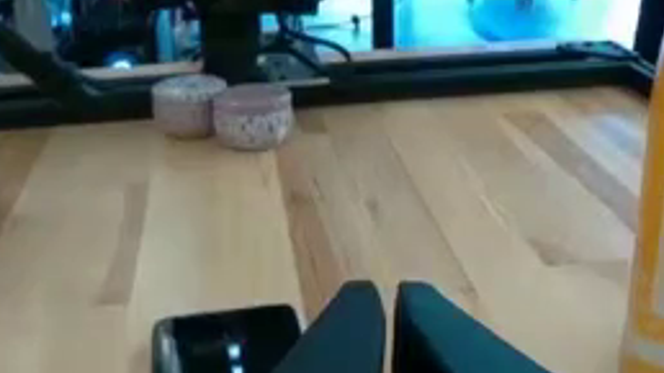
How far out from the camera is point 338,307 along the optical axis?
9.7 cm

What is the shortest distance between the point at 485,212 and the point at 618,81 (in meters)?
0.317

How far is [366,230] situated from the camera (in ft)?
1.731

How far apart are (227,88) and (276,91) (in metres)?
0.040

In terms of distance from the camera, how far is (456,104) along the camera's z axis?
75.2 cm

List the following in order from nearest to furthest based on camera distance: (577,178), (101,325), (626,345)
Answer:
1. (626,345)
2. (101,325)
3. (577,178)

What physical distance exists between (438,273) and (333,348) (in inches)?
15.55

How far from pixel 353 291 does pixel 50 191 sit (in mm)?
543

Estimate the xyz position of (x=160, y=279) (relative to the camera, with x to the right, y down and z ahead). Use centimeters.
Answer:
(-9.7, 5.3, 47.7)

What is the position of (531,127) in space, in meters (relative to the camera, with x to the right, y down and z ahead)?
(0.164, -0.049, 0.688)

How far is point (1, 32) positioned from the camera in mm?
691

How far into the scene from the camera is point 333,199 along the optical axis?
22.48 inches

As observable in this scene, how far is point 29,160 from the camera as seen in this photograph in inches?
25.97

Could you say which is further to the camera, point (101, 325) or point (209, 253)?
point (209, 253)

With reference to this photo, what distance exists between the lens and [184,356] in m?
0.398

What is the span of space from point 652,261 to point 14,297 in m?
0.333

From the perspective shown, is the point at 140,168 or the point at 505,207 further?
the point at 140,168

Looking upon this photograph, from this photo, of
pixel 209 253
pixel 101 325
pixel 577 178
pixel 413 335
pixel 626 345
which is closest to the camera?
pixel 413 335

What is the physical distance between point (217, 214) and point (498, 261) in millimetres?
188

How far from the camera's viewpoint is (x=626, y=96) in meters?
0.757

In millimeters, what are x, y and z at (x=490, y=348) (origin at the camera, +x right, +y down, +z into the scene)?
(16, 16, 84)

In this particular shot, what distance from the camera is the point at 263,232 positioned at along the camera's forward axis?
0.528 metres
